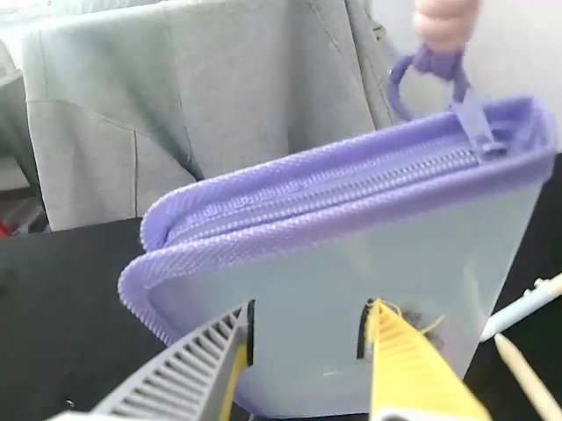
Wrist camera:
Operator: depth check: point (56, 289) vs point (28, 81), which is farther
Robot: Point (28, 81)
Operator: is point (305, 67) closer than 1 metre to the camera
Answer yes or no.
Robot: Yes
Operator: What's the range from the camera to point (133, 336)? Round it.
Robot: About 0.37 metres
Operator: Is point (77, 173) out past 0.3 metres from the camera? Answer yes or no.
Robot: Yes
